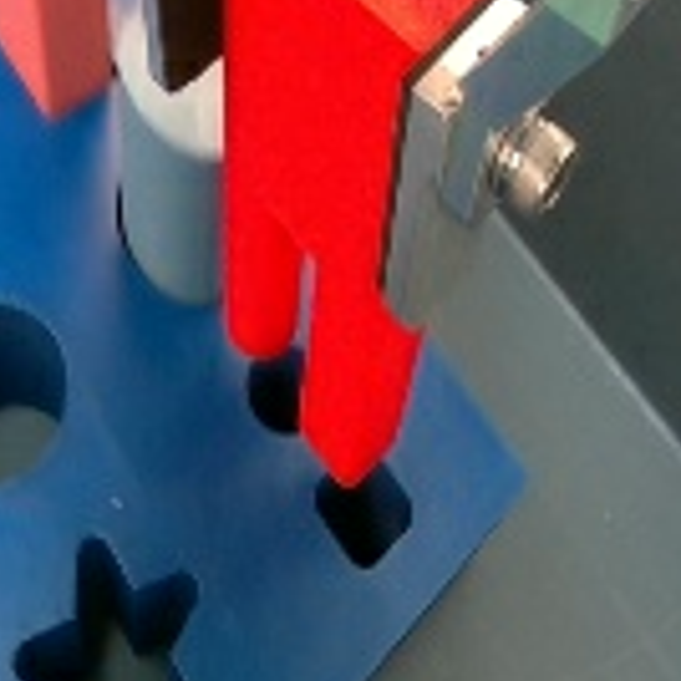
Is the surface at (637, 246) more than 700 mm from where the picture was taken?
(A) Yes (B) No
B
Find the depth of the surface at (566, 231).
(A) 70 mm (B) 33 mm (C) 150 mm (D) 320 mm
D
Could you figure out which of the surface at (175, 134) and the surface at (424, 7) is farther away?
(A) the surface at (175, 134) (B) the surface at (424, 7)
A
What is the depth value of the surface at (485, 586)?
(A) 272 mm (B) 520 mm
A
